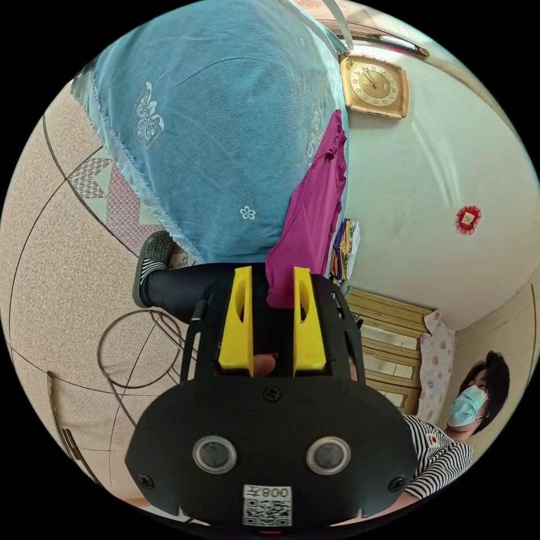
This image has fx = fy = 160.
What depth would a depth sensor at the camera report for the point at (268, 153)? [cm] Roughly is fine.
16 centimetres.
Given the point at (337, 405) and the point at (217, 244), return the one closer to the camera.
The point at (337, 405).
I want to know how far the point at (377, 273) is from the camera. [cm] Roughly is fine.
187 centimetres.
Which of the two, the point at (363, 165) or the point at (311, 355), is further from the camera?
The point at (363, 165).
